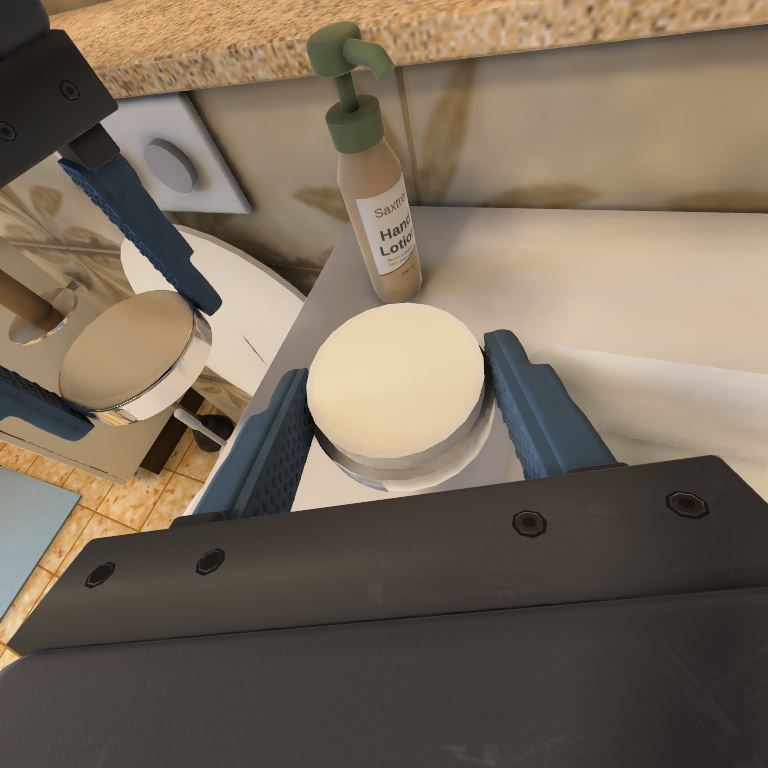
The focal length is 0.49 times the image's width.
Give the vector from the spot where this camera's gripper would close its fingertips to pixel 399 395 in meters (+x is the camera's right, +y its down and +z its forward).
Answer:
(0.000, 0.008, -0.026)

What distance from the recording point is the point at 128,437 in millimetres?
1193

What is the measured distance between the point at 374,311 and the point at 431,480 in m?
0.065

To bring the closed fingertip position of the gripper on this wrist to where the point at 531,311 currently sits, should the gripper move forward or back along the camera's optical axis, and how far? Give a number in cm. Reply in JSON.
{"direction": "forward", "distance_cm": 9.6}

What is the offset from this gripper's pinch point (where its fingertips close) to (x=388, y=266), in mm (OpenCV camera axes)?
(-3, -69, 93)

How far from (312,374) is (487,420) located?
0.204 ft

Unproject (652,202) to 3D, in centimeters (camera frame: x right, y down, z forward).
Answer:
(18.3, -12.4, 26.7)

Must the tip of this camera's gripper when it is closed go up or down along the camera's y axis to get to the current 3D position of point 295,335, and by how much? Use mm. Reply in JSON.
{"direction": "up", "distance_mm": 31}

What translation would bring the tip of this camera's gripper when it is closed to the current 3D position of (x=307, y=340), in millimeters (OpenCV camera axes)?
(-60, -27, 126)

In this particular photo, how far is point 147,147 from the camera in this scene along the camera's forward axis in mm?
350

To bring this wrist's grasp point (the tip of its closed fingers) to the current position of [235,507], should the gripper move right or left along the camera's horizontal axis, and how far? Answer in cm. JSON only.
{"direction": "left", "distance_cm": 4.1}

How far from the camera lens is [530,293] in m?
0.256

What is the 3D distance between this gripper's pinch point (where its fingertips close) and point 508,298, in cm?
14.0

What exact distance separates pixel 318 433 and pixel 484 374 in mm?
62

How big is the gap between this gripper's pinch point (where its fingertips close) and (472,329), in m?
0.116

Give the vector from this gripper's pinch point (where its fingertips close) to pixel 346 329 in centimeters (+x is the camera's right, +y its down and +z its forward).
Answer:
(-1.9, -1.6, -0.6)

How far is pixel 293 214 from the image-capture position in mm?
390

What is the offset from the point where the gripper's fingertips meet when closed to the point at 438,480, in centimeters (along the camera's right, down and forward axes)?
(1.3, 3.7, -2.1)

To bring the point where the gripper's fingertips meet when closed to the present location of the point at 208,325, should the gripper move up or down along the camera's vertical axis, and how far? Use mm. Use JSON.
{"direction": "up", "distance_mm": 24}

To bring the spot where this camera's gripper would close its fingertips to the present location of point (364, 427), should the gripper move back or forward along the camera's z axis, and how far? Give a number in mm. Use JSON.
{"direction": "back", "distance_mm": 29}
